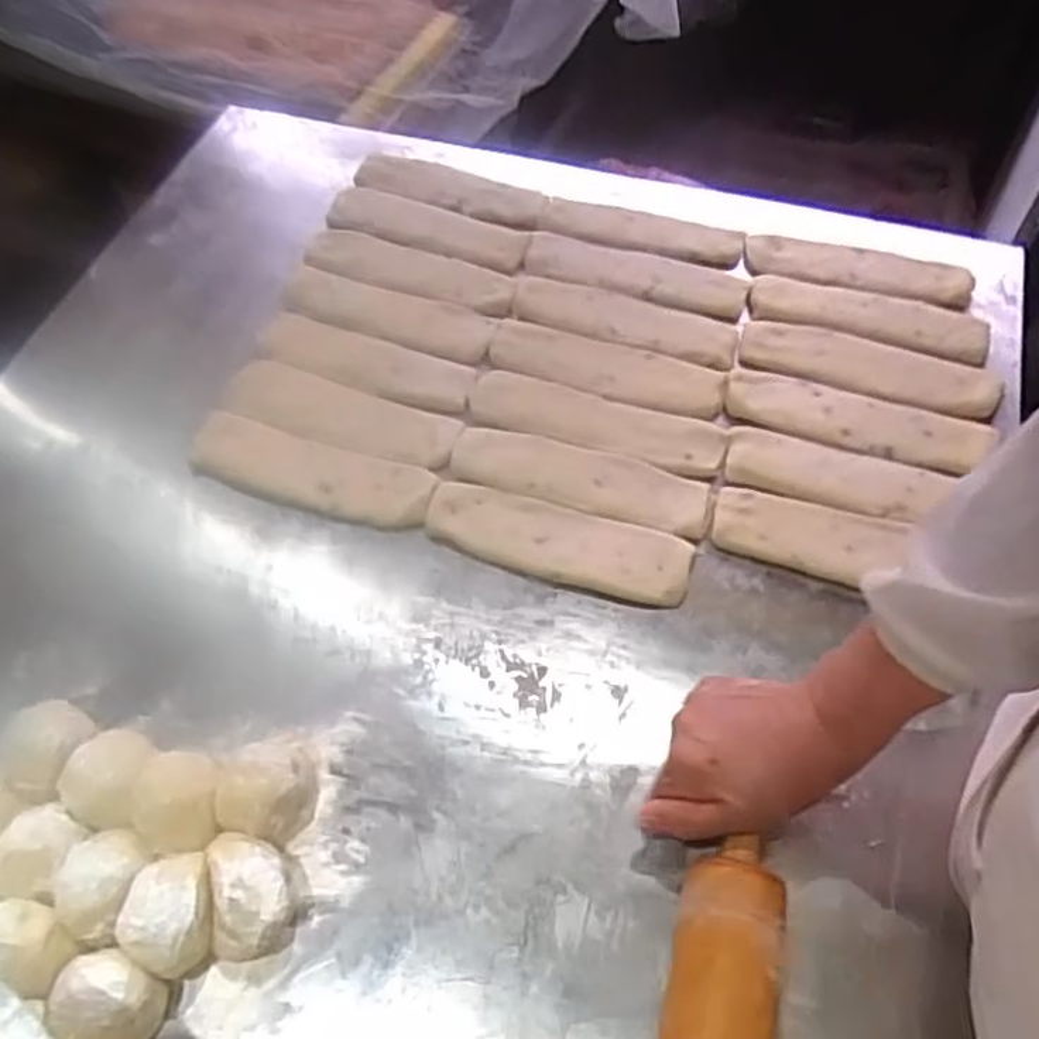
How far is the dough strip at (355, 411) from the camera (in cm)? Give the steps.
Edges: (230, 380), (451, 452)
Actual size ≈ 18.1 cm
Size in pixels = sqrt((451 - 230)^2 + (452 - 380)^2) = 232 px
Focal length ≈ 870 px
Distance = focal length * actual size / size in pixels = 870 * 18.1 / 232 = 67.9 cm
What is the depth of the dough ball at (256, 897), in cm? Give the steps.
Edges: (240, 834), (240, 962)
Actual size ≈ 7.0 cm
Size in pixels = 962 - 834 = 128 px
Distance = focal length * actual size / size in pixels = 870 * 7.0 / 128 = 47.6 cm
